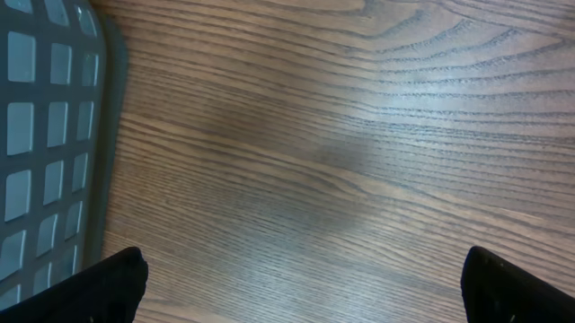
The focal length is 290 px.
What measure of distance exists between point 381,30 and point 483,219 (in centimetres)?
15.9

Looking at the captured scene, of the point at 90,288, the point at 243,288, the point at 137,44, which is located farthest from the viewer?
the point at 243,288

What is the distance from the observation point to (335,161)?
0.225 m

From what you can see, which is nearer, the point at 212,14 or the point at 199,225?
the point at 212,14

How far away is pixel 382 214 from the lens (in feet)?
0.747

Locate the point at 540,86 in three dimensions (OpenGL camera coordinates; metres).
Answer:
(0.172, 0.052, -0.196)

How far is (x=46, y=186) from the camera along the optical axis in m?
0.169

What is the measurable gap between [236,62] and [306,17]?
0.061 meters

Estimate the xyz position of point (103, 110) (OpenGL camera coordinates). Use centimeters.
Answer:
(-14.1, 4.0, -22.2)

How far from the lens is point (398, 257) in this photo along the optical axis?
23.2 centimetres

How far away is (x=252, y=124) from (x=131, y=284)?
0.521 feet

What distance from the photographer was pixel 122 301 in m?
0.081

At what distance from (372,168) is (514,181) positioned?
101 mm

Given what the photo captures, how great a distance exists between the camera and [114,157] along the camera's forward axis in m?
0.251

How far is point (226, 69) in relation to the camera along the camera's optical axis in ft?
0.734

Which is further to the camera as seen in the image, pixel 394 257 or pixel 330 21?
pixel 394 257

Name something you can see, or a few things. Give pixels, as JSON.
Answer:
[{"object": "grey mesh basket", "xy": [45, 135]}]

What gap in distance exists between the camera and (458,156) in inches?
8.34
